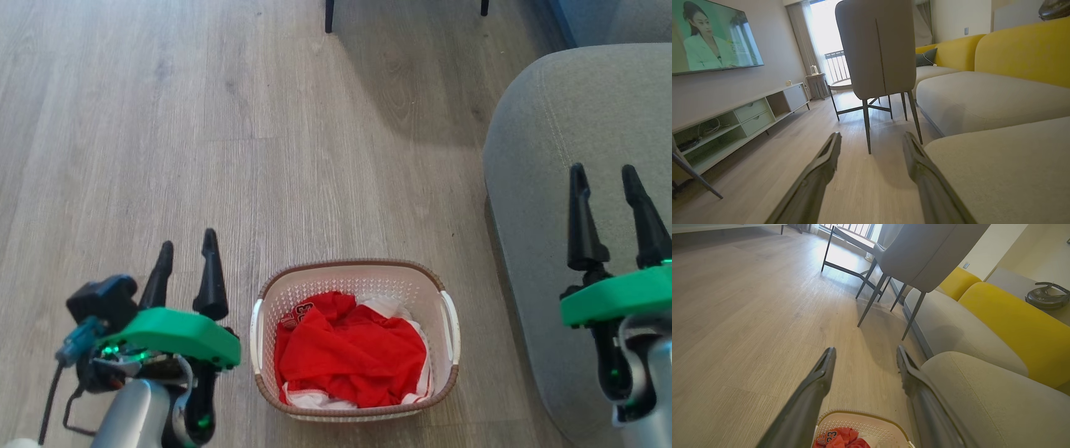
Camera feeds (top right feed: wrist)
Question: How far is pixel x=722, y=94 from me, looking through this camera?
Options: 3.32 m | 1.73 m
Answer: 1.73 m

Question: How far is pixel x=887, y=124 from me, looking through this camera?
Options: 0.81 m | 1.53 m
Answer: 1.53 m

Question: How far is the grey chair at x=877, y=46 from me, looking through this camera?
Options: 1.31 m | 0.84 m | 2.06 m
Answer: 0.84 m

